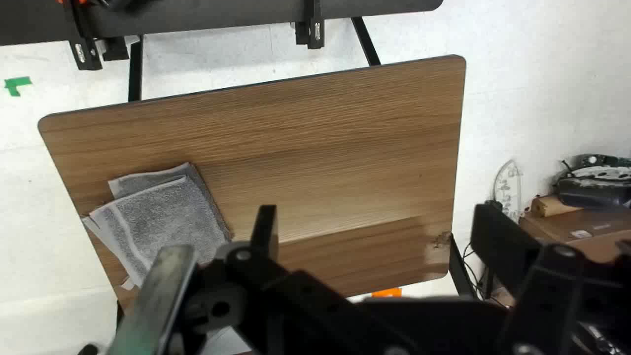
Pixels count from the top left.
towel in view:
true
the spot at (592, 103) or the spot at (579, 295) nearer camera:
the spot at (579, 295)
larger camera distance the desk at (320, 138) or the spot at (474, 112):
the spot at (474, 112)
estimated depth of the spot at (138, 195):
52.8cm
